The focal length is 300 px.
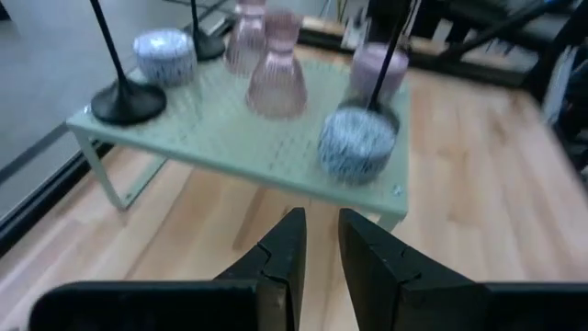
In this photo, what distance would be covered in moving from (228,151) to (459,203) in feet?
0.929

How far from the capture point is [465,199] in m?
0.362

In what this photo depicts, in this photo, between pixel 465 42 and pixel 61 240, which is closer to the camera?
pixel 61 240

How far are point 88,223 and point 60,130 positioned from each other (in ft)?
5.417

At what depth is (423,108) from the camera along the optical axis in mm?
492

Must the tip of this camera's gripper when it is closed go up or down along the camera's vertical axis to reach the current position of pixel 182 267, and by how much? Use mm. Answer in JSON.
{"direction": "down", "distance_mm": 82}

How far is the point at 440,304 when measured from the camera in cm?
4.5

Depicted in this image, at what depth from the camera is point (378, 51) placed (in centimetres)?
31.6

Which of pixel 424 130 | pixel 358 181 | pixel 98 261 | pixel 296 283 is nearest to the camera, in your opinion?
pixel 296 283

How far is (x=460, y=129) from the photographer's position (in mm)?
458

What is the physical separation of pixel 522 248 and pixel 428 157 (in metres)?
0.150

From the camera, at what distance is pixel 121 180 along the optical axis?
370 mm

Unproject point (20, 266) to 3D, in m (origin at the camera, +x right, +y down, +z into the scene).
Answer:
(-0.272, 0.096, 0.291)

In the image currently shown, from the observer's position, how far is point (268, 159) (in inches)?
9.54

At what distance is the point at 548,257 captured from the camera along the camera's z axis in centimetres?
31.3

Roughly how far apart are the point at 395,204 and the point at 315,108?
0.125m

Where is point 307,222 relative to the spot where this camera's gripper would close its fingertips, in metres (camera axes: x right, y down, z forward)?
(0.002, 0.044, 0.237)

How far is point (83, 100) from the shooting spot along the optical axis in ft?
5.788

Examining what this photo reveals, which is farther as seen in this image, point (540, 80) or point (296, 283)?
point (540, 80)

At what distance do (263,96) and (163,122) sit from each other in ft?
0.302

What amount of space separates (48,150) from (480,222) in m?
1.867

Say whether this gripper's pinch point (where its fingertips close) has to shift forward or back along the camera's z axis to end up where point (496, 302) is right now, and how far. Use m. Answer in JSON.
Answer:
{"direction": "back", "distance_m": 0.074}

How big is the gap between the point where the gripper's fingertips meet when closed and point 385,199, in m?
0.126

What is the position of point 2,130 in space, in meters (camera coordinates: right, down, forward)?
(-1.563, -0.206, 1.566)

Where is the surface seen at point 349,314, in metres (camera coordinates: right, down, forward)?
(0.050, 0.137, 0.277)

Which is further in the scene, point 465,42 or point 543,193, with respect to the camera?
point 465,42

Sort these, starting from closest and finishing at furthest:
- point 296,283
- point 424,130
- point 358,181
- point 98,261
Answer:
point 296,283 → point 358,181 → point 98,261 → point 424,130
